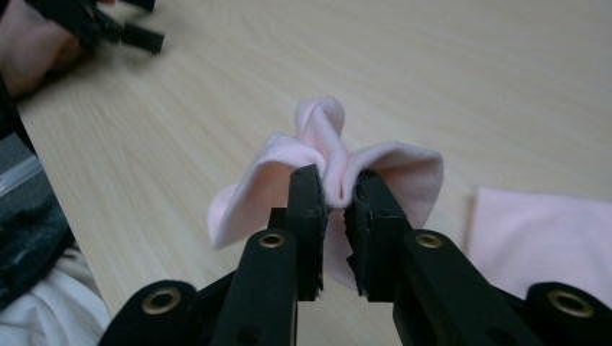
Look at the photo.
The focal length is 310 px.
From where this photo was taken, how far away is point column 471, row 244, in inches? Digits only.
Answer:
7.9
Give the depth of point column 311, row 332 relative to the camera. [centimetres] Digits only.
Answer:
18.8
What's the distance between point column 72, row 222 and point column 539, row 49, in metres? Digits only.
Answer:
0.428
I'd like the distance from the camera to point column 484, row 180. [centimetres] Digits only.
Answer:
22.1
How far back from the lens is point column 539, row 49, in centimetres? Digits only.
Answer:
27.9
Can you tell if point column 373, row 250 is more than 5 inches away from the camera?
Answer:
no
